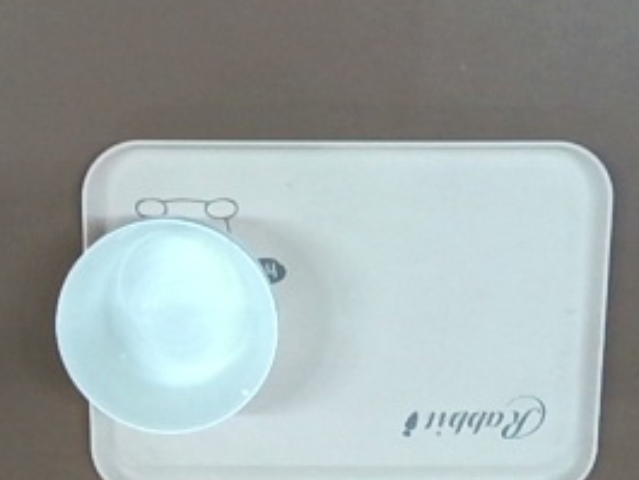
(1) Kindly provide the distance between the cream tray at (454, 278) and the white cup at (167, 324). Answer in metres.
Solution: 0.171 m
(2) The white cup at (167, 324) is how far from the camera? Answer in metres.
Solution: 0.542 m
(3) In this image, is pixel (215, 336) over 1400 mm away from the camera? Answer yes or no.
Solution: No
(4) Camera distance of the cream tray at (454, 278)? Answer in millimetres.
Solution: 561 mm
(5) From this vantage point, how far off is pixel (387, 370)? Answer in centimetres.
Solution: 57.0 cm
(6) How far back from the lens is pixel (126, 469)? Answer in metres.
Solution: 0.573 m
